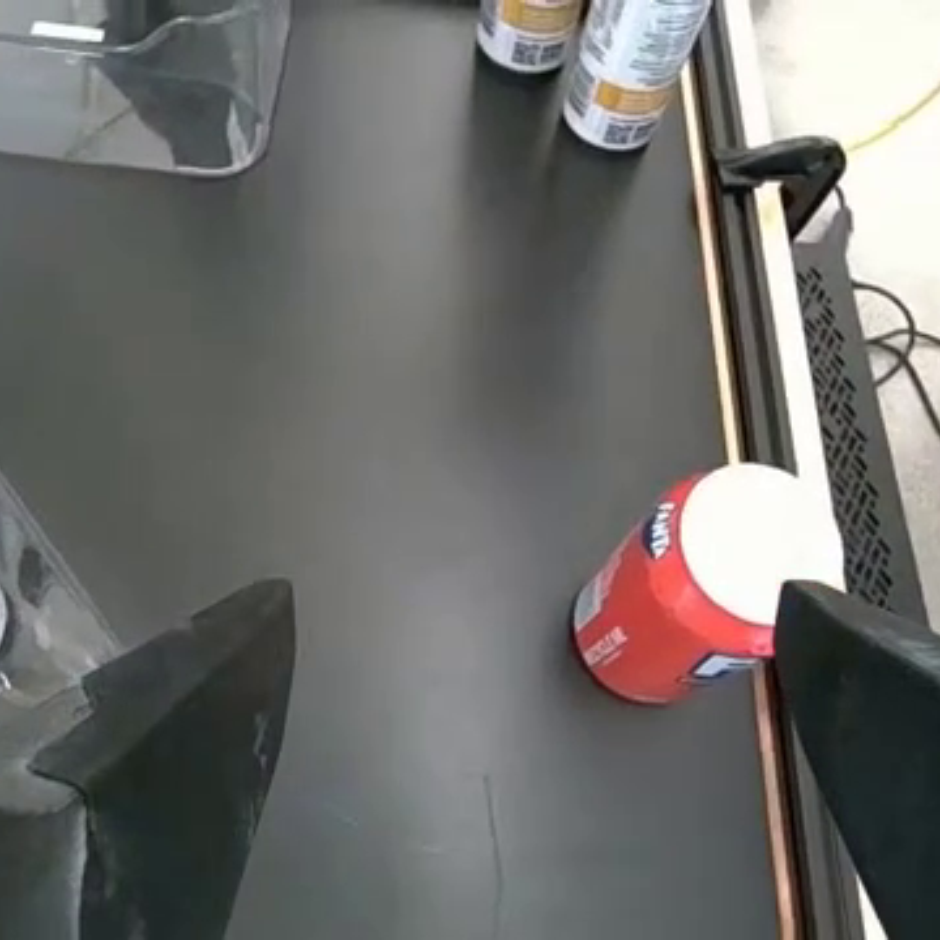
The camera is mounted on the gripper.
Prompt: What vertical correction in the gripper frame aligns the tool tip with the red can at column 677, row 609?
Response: Move the gripper 8.2 centimetres down.

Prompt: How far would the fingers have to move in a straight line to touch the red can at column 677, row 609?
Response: It measures 17.7 centimetres.

